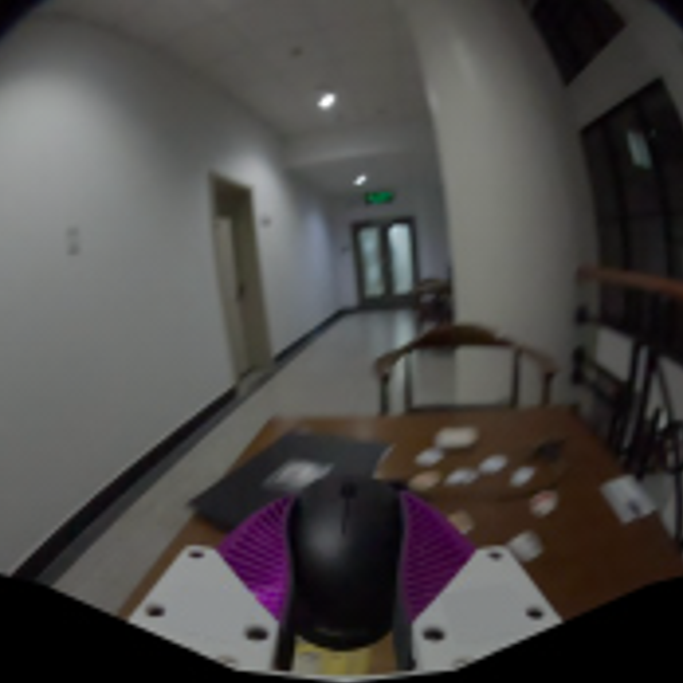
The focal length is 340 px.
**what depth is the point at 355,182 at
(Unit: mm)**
About 5853 millimetres

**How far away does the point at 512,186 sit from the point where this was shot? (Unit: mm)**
About 1304 millimetres

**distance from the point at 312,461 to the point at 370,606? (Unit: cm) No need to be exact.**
About 51 centimetres

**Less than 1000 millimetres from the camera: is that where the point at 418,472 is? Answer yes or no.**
Yes

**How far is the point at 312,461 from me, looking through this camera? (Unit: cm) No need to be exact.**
About 58 centimetres

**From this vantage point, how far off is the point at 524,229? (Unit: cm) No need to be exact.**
About 133 centimetres

